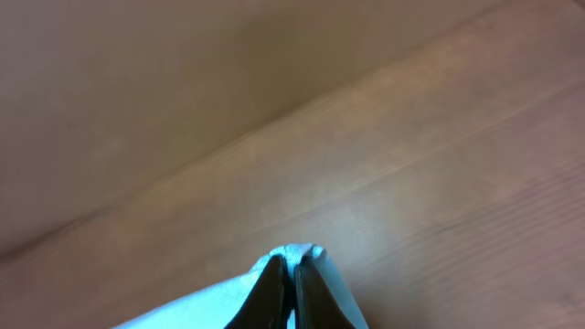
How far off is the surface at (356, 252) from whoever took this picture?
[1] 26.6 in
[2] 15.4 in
[2]

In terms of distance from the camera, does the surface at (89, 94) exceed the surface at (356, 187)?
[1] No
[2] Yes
[1]

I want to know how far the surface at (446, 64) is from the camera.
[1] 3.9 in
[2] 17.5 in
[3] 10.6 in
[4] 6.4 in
[2]

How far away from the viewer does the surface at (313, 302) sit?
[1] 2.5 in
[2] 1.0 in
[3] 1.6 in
[1]

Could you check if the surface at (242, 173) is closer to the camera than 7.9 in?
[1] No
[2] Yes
[1]

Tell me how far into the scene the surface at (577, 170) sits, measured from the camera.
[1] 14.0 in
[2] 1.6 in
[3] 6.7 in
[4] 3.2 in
[1]

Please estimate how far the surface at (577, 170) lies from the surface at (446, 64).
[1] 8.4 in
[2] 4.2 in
[1]

